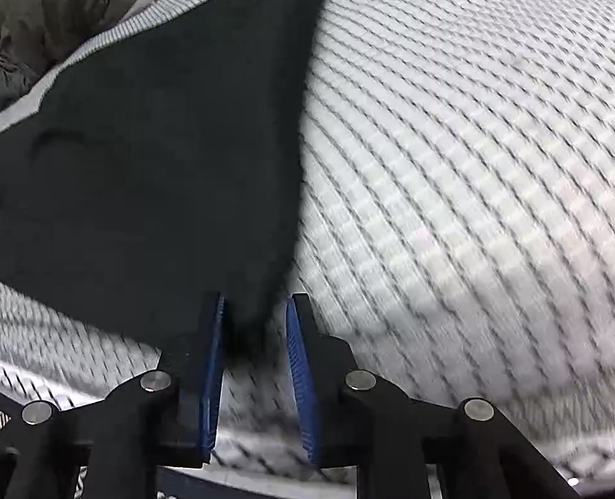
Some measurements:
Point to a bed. (523, 129)
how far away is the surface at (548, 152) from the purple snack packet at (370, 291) I don't see a purple snack packet.
